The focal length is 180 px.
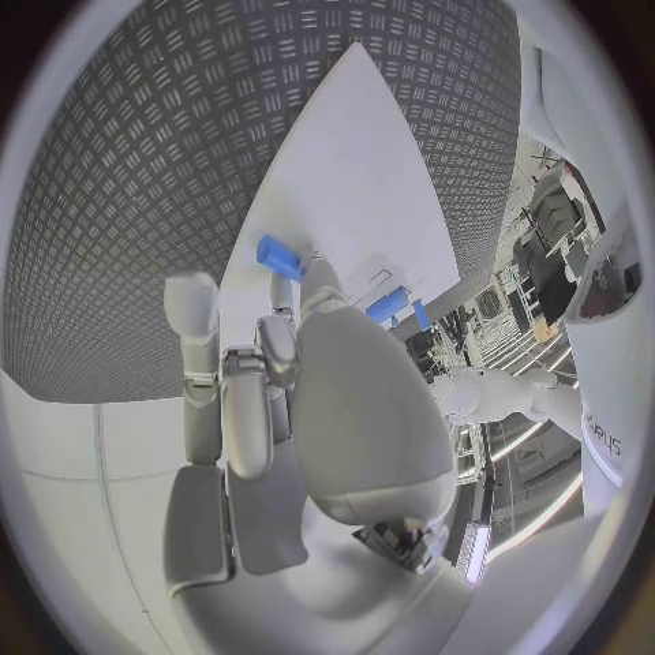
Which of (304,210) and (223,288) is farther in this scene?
(223,288)

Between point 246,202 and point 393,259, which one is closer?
point 246,202

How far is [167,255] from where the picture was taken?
83mm

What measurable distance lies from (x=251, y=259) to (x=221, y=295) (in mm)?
39

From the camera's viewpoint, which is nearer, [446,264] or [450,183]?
[450,183]

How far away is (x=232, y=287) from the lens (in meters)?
0.12

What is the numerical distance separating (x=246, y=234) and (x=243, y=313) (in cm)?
7.6

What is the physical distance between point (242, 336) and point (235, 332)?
12 mm

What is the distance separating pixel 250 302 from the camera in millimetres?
148

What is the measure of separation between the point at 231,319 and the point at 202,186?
0.11 metres

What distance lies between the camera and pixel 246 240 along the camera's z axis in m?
0.10

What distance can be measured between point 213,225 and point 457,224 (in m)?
0.22

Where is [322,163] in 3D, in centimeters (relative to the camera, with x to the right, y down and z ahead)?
(0.0, -6.3, 7.5)

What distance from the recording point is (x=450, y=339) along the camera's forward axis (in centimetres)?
71.1

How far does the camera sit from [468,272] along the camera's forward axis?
0.29 meters

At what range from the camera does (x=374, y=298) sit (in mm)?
191

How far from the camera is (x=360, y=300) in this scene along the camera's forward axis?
0.19m

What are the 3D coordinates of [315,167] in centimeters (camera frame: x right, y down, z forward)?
(-0.3, -6.2, 7.6)

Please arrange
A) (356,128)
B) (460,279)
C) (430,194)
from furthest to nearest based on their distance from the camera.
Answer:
(460,279) > (430,194) > (356,128)

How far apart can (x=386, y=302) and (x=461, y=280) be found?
26.9 cm

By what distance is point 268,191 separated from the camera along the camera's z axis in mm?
79

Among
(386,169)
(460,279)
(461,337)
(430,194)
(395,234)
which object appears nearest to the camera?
(386,169)

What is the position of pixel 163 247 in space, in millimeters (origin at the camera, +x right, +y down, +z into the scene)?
(-91, -36, 78)
